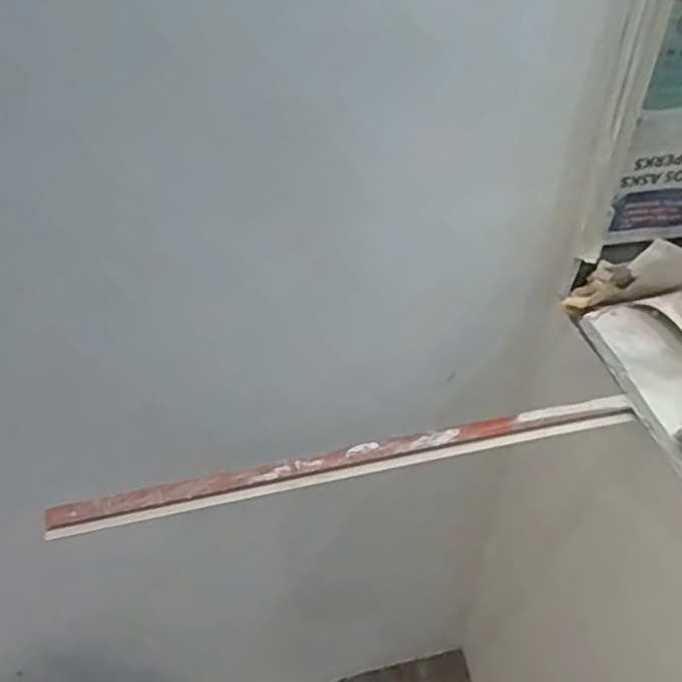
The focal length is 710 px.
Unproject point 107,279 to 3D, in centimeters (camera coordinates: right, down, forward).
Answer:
(-15.9, -4.2, 48.6)

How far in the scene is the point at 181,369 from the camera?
0.656 m

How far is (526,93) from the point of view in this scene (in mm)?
708

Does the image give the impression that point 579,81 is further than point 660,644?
No

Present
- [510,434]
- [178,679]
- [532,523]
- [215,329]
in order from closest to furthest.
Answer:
1. [215,329]
2. [510,434]
3. [532,523]
4. [178,679]

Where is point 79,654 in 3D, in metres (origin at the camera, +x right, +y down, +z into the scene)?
(-0.404, 0.485, 1.105)

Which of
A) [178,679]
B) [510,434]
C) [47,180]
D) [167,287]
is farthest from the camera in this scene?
[178,679]

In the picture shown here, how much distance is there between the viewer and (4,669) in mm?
1079

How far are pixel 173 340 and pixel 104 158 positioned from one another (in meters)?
0.298

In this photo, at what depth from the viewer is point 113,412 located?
26.68 inches

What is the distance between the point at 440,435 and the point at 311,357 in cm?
15.6

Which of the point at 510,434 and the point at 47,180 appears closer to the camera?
the point at 47,180

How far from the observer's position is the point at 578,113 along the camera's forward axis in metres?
0.728

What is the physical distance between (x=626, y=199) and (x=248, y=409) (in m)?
0.481

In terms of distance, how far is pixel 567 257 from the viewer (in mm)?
834

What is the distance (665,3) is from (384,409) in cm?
54.8

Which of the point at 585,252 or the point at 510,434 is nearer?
the point at 510,434

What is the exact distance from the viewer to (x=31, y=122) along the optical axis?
264mm

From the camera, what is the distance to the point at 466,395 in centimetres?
94.6

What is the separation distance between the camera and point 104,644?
3.624 feet

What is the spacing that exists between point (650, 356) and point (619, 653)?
43.7cm

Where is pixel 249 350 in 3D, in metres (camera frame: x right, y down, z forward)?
(-0.087, 0.009, 0.677)

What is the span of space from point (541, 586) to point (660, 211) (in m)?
0.540
